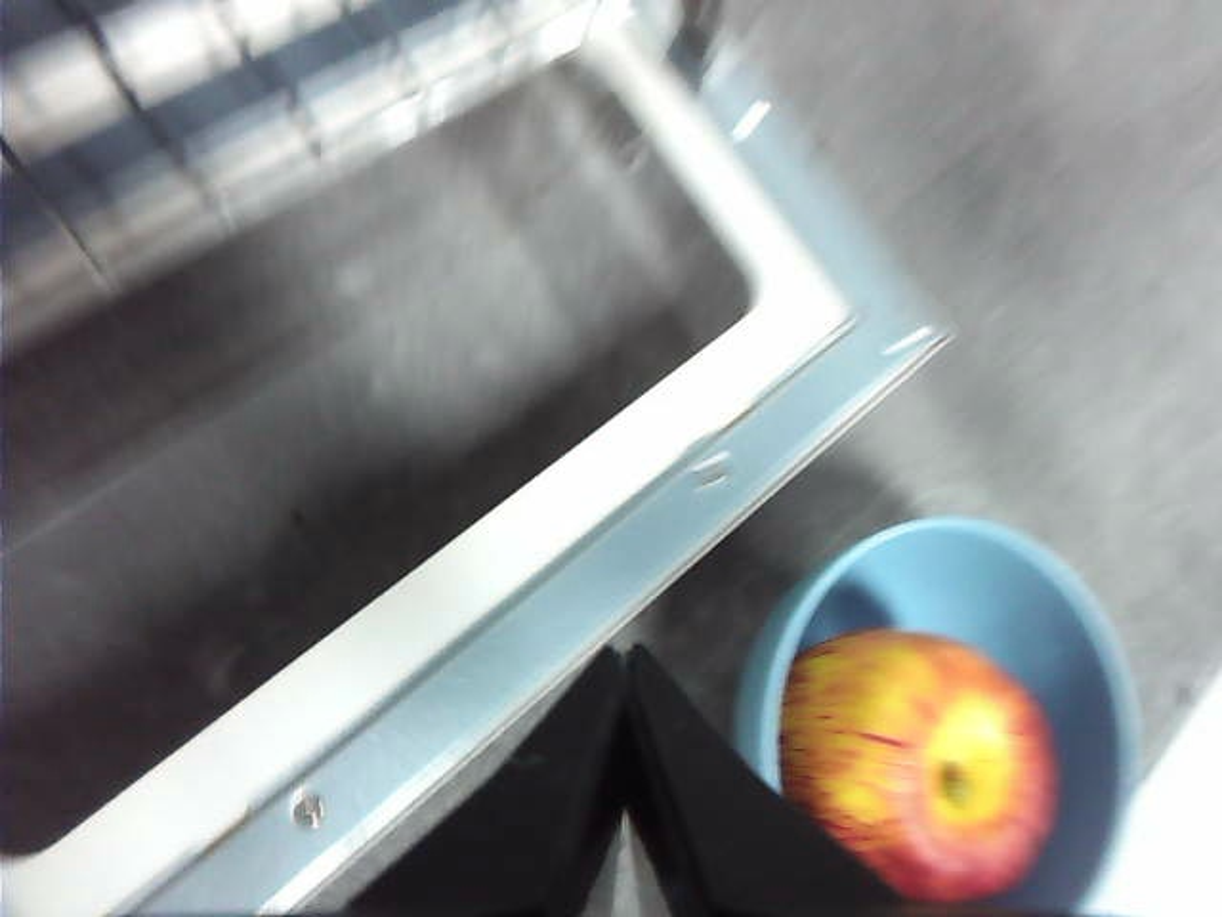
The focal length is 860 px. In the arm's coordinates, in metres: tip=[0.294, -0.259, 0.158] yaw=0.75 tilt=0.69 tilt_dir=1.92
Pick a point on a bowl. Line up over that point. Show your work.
Bowl: at (993, 575)
Spot straight below the gripper: (513, 682)
Offset right in the image: about 0.145 m
Offset up in the image: about 0.032 m
Image right, in the arm's axes = (cos(yaw), sin(yaw)) = (cos(0.75), sin(0.75)) = (0.732, 0.682)
Image up, in the arm's axes = (-sin(yaw), cos(yaw)) = (-0.682, 0.732)
Move = offset right * image right + offset up * image up = 0.145 * (0.732, 0.682) + 0.032 * (-0.682, 0.732) = (0.084, 0.122) m
New position = tip + move = (0.294, -0.259) + (0.084, 0.122) = (0.378, -0.137) m
Distance to move = sqrt(0.084^2 + 0.122^2) = 0.148 m
Lined up before the move (within 0.02 m)? 0.148 >= 0.02, so no
